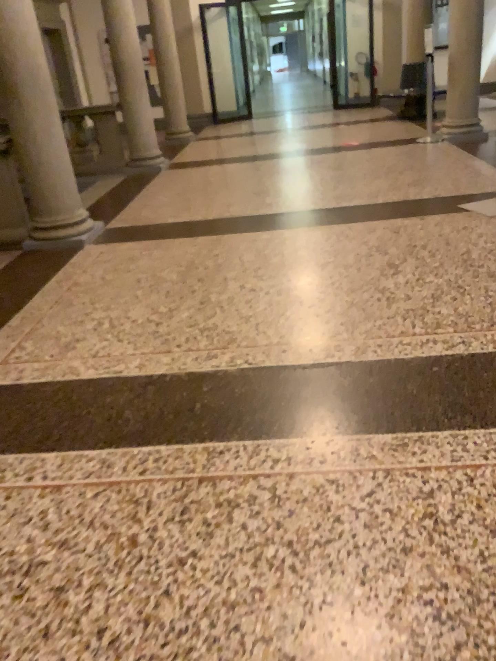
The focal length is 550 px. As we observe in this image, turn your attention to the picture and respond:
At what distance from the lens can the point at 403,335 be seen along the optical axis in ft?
8.59

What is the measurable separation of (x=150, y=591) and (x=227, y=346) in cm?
138

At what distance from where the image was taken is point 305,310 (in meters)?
3.00

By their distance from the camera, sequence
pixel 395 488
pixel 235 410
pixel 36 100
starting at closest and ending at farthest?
1. pixel 395 488
2. pixel 235 410
3. pixel 36 100

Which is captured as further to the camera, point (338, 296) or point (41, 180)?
point (41, 180)

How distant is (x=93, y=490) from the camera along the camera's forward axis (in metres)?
1.89

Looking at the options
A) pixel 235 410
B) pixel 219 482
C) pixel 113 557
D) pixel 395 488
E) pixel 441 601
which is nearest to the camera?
pixel 441 601

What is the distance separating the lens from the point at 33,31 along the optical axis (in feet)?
13.4

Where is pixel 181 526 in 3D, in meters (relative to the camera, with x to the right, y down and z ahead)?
(-0.20, 0.62, 1.70)

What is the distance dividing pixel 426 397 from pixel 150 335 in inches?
57.0

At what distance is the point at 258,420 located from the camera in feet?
7.04

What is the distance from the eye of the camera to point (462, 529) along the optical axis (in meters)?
1.57

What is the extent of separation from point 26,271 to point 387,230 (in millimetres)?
2763

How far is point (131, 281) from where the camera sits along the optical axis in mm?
3719

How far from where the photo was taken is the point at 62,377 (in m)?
2.64

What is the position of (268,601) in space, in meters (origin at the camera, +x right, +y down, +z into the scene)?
(0.06, 0.72, 1.43)

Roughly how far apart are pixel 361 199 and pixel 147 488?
3.76m

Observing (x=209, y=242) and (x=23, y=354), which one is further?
(x=209, y=242)

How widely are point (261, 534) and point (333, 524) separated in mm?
216

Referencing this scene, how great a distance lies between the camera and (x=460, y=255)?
3.47m

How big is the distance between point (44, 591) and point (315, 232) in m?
3.31

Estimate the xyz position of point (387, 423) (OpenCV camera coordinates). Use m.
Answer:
(0.52, 0.37, 2.04)

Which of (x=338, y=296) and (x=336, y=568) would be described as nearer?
(x=336, y=568)
